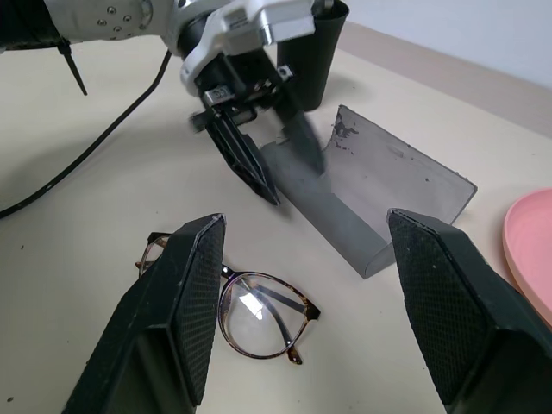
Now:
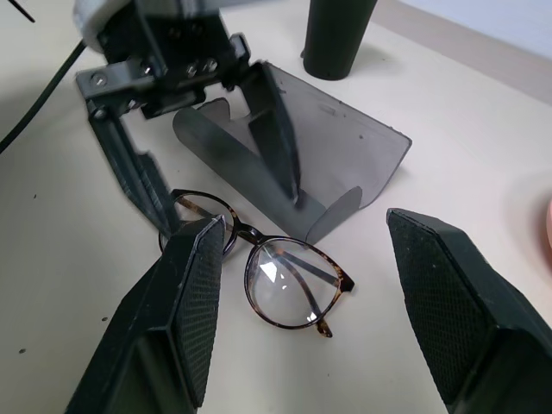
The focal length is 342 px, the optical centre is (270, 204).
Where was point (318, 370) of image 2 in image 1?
[288, 396]
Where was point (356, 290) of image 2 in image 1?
[324, 317]
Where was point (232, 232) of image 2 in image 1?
hidden
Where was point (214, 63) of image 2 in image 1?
moved
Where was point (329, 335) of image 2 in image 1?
[299, 363]
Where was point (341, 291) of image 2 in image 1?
[308, 319]
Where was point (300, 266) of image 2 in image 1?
[273, 298]
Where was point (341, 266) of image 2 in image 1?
[307, 296]
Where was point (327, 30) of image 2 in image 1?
[295, 67]
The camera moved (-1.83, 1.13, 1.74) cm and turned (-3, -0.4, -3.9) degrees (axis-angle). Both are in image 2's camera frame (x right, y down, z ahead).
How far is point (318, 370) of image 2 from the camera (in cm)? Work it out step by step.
Match in image 1: (288, 396)
Lens distortion: small
With the camera's turn undone = (288, 396) rotated by (3, 0.4, 3.9) degrees = (278, 374)
Disparity in x = 278 - 318 = -40 px
Pixels from centre = 278 - 270 = 8 px
Depth = (focal length * move right - pixels from centre * move ahead) / disparity = (342 * (-1.83) - 8 * 1.74) / (-40) = (-625.86 - 13.92) / (-40) = -639.78 / (-40) = 16.0 cm
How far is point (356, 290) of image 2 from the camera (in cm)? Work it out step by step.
Match in image 1: (324, 317)
Lens distortion: small
With the camera's turn undone = (324, 317) rotated by (3, 0.4, 3.9) degrees = (318, 301)
Disparity in x = 318 - 356 = -38 px
Pixels from centre = 318 - 270 = 48 px
Depth = (focal length * move right - pixels from centre * move ahead) / disparity = (342 * (-1.83) - 48 * 1.74) / (-38) = (-625.86 - 83.52) / (-38) = -709.38 / (-38) = 18.7 cm
